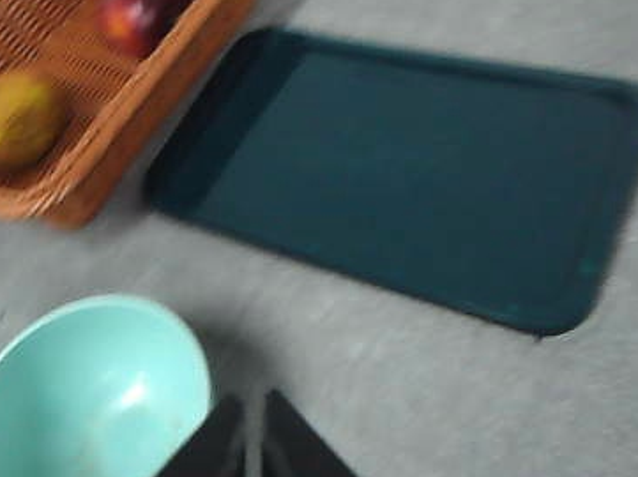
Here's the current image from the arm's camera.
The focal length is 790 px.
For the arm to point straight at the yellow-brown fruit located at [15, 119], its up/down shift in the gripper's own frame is 0.045m down.
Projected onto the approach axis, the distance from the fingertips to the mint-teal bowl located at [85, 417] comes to 0.246m.
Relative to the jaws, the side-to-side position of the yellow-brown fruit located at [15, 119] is 0.147m left.
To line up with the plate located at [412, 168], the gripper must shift right.
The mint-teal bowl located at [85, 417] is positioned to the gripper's left.
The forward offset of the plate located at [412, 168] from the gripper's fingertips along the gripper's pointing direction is 0.328m.
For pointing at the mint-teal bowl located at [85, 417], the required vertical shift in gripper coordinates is down.
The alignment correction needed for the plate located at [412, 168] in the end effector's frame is 0.092m right and 0.060m down.
